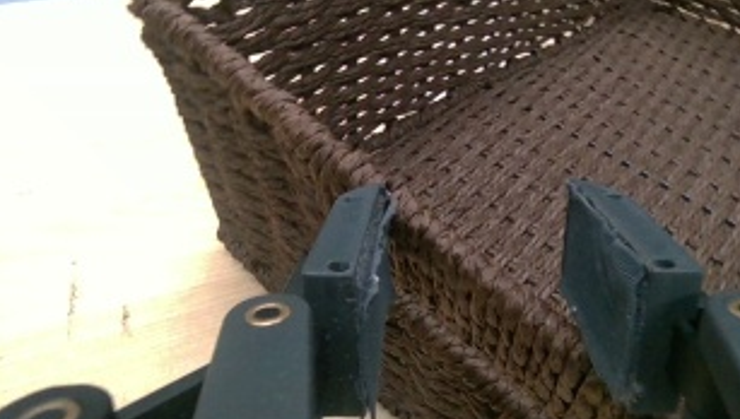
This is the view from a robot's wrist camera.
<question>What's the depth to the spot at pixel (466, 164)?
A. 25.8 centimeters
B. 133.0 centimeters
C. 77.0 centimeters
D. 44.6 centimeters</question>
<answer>A.</answer>
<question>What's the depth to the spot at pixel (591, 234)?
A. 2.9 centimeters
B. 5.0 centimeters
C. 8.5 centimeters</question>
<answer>C.</answer>
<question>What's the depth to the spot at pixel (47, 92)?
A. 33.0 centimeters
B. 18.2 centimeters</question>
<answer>A.</answer>
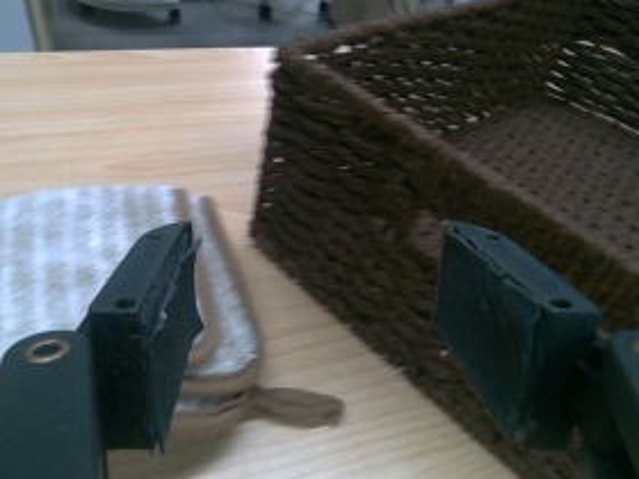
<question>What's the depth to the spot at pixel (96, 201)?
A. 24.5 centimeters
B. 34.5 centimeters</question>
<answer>A.</answer>
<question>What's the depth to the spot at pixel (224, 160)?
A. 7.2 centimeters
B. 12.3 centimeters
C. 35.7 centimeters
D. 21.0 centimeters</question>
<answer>C.</answer>
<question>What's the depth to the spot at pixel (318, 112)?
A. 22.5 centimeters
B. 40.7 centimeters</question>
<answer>A.</answer>
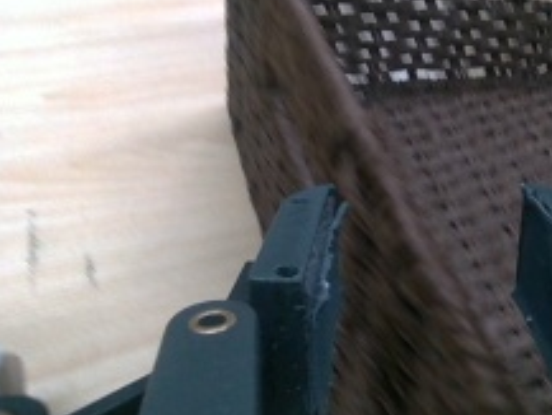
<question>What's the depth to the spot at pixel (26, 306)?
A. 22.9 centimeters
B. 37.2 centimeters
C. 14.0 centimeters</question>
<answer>A.</answer>
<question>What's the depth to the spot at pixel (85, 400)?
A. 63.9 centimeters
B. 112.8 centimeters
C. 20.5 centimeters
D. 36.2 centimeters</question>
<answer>C.</answer>
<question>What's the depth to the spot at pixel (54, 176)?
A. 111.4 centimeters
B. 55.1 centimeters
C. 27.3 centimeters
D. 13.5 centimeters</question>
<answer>C.</answer>
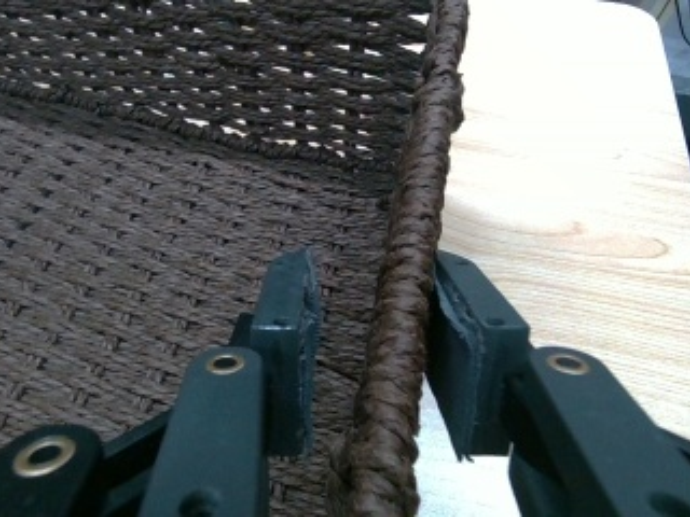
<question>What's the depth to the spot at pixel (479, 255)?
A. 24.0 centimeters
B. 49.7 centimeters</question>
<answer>A.</answer>
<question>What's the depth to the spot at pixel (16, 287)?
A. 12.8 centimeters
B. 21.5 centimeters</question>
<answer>B.</answer>
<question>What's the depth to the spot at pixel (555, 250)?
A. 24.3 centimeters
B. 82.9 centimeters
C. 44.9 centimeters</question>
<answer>A.</answer>
